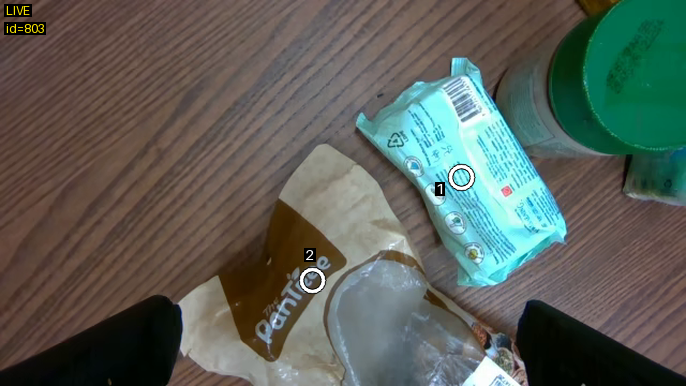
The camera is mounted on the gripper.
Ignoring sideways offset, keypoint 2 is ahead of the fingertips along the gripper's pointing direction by 8 cm.
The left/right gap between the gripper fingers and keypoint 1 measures 7 cm to the right.
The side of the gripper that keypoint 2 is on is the left.
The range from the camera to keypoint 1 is 20 cm.
